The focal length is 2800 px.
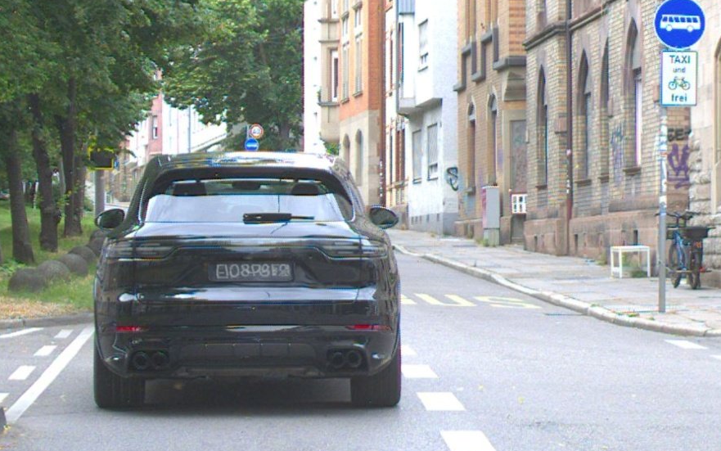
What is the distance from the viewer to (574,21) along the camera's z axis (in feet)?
190

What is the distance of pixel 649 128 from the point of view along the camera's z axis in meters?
48.4

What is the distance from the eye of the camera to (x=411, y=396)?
17.6 meters

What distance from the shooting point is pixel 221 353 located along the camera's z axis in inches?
663

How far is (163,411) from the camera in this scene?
1769cm

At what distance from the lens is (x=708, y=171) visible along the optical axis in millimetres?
44708

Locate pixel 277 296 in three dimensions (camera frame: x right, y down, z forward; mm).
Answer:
(-502, 423, 16859)

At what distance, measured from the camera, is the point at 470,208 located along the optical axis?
78106 mm

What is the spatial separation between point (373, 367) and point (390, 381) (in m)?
0.22

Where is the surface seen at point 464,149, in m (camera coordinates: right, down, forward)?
(2.92, -2.11, 78.58)

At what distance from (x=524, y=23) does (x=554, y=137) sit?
566 centimetres

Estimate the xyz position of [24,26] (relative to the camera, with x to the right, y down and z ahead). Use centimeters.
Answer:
(-453, -267, 3780)

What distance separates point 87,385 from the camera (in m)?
20.4

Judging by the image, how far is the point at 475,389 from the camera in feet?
66.0

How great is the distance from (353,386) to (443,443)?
67.5 inches
